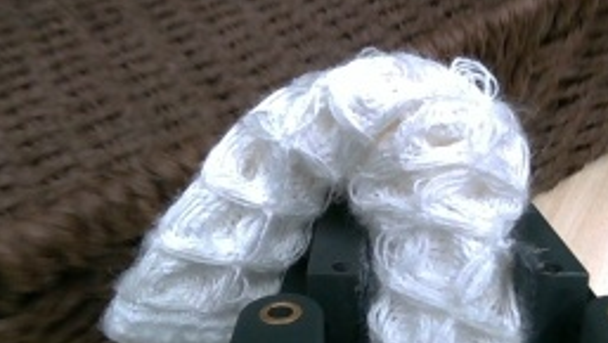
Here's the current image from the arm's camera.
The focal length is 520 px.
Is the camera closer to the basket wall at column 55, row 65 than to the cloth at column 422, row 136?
no
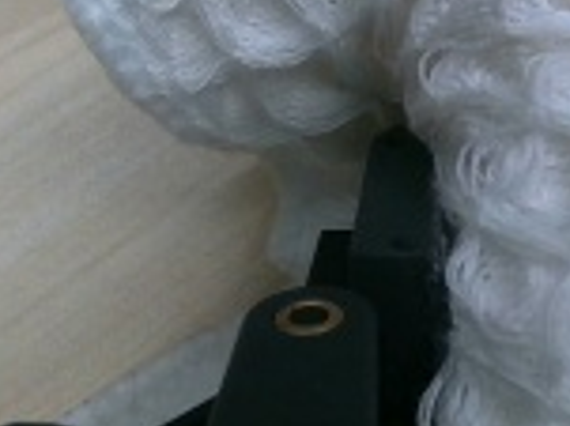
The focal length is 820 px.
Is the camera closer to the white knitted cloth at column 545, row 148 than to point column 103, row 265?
yes
